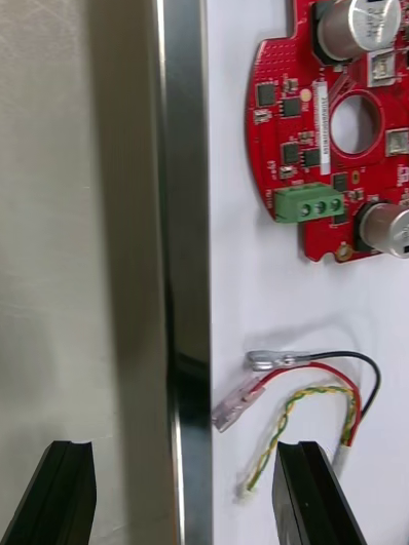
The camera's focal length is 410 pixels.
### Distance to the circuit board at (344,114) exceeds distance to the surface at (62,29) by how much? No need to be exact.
4 centimeters

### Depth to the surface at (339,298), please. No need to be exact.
16 centimeters

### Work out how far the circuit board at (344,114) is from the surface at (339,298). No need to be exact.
7 centimeters

